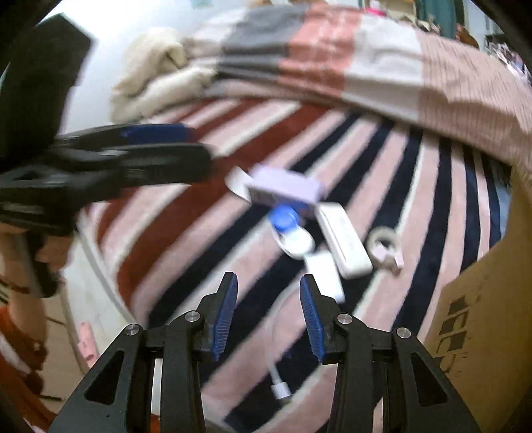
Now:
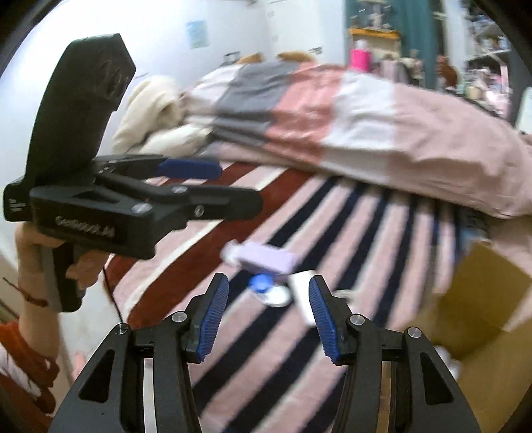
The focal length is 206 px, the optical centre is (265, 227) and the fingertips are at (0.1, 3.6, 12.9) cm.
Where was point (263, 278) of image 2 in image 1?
[283, 211]
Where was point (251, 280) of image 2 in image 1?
[267, 215]
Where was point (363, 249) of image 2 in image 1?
[400, 185]
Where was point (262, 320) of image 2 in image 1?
[280, 267]
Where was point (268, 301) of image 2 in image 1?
[286, 247]
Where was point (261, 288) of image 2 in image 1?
[280, 225]
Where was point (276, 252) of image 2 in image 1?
[299, 180]
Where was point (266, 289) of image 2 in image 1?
[285, 230]
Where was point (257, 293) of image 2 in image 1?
[275, 230]
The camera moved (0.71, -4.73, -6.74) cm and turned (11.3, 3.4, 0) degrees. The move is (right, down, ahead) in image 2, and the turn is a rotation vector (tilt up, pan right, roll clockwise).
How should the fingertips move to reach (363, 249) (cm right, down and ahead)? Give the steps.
Match in image 1: (400, 185)
Lens distortion: too large to triangulate
Depth ≈ 32.7 cm
Right of the camera ≈ 17.1 cm
Down from the camera ≈ 3.8 cm
From the fingertips = (right, down, depth) − fingertips = (17.1, 3.8, 32.7) − (0.1, 3.6, 12.9) = (17.0, 0.2, 19.8) cm
Between the fingers? no
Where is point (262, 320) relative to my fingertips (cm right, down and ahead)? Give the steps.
Match in image 1: (280, 267)
Lens distortion: small
With the camera's turn undone = (280, 267) rotated by (-11.3, -3.4, 0) degrees = (268, 311)
Shift in y = 311 − 320 = -9 px, too small to triangulate
Depth ≈ 26.3 cm
Right of the camera ≈ -0.4 cm
Down from the camera ≈ 12.8 cm
From the fingertips = (right, down, depth) − fingertips = (-0.4, 12.8, 26.3) − (0.1, 3.6, 12.9) = (-0.5, 9.2, 13.4) cm
Between the fingers? no
